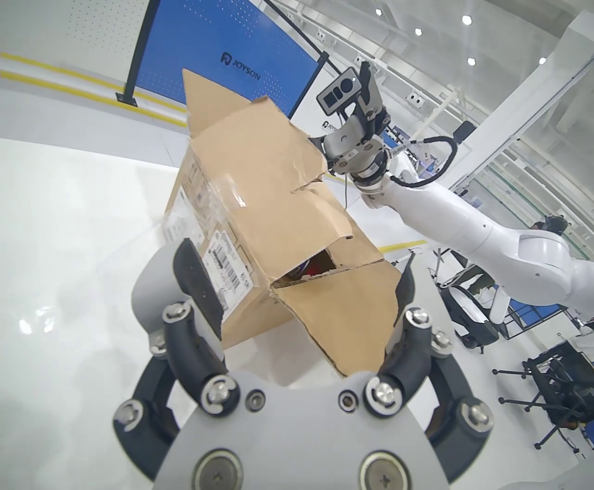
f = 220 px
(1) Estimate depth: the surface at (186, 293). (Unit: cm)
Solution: The camera is 8.1 centimeters from the surface at (186, 293).
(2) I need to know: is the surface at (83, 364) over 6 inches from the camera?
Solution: Yes
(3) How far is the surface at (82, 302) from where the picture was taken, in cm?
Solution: It's about 23.7 centimeters away.
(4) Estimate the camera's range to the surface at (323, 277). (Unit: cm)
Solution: 25.3 centimeters.
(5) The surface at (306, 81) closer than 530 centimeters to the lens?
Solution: Yes
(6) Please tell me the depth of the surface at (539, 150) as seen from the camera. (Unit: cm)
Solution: Somewhere near 451.8 centimeters.
